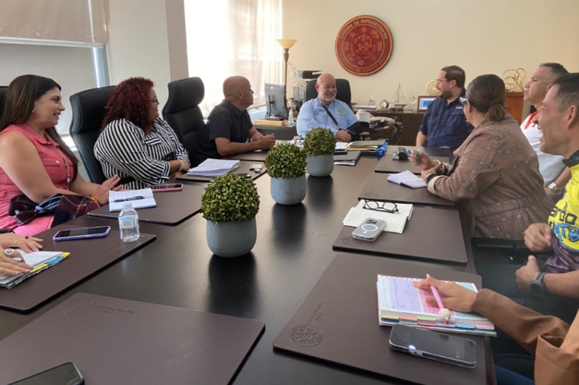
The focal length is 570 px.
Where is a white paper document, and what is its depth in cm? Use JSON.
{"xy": [388, 217], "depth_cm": 154.2}
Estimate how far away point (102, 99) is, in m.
2.243
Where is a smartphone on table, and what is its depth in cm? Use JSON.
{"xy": [433, 345], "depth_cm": 100.0}
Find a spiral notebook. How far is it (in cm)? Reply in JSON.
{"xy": [420, 311], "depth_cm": 108.0}
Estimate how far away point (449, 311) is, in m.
1.076
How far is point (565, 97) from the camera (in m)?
1.463
